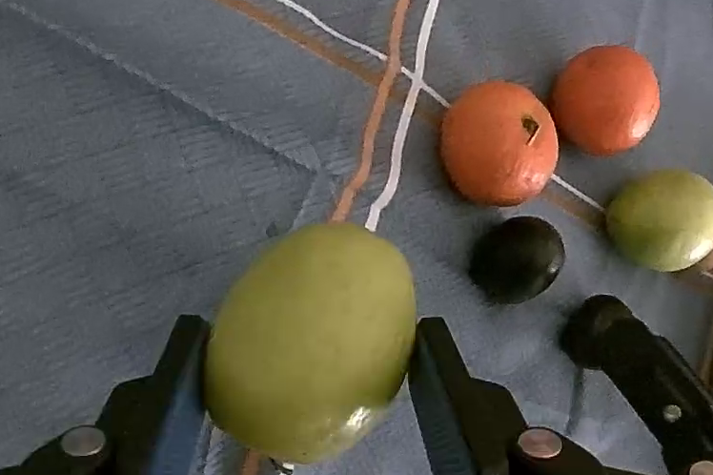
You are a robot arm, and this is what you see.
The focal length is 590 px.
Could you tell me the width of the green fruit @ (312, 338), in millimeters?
36 millimeters or so.

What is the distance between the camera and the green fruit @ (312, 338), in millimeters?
Looks like 97 millimeters.

